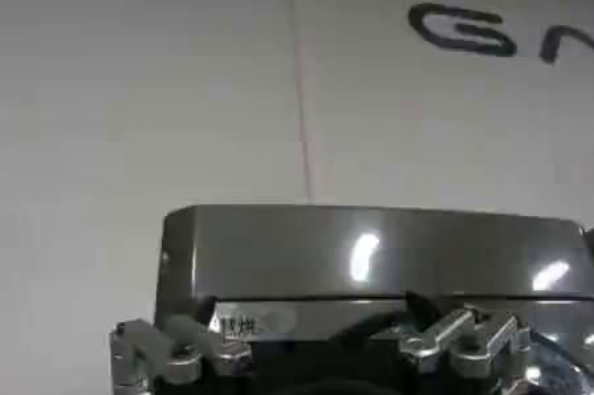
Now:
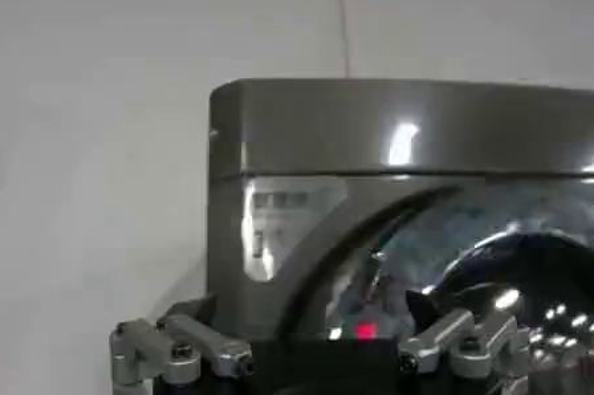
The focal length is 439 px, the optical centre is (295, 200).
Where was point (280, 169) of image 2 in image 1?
[233, 294]
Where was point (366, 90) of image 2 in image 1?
[319, 216]
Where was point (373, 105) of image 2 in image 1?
[325, 230]
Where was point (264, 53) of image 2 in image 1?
[229, 171]
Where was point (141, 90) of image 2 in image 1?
[104, 204]
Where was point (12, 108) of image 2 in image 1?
out of view
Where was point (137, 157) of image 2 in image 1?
[94, 271]
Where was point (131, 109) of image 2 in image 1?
[93, 222]
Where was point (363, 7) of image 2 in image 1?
[323, 131]
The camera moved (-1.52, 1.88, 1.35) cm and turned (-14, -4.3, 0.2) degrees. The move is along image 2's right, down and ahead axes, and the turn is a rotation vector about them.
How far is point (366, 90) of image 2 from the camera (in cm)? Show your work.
In image 1: (319, 216)
Lens distortion: small
With the camera's turn undone = (319, 216) rotated by (14, 4.3, -0.2) degrees = (353, 107)
Shift in y = 107 - 90 = 17 px
Pixels from centre = 107 - 200 = -93 px
Depth = (focal length * move down - pixels from centre * move ahead) / shift = (439 * 1.88 - (-93) * 1.35) / 17 = (825.32 - (-125.55)) / 17 = 950.87 / 17 = 55.9 cm
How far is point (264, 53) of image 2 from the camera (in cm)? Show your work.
In image 1: (229, 171)
Lens distortion: small
With the camera's turn undone = (229, 171) rotated by (14, 4.3, -0.2) degrees = (260, 60)
Shift in y = 60 - 53 = 7 px, too small to triangulate
Depth by eye: about 149.9 cm
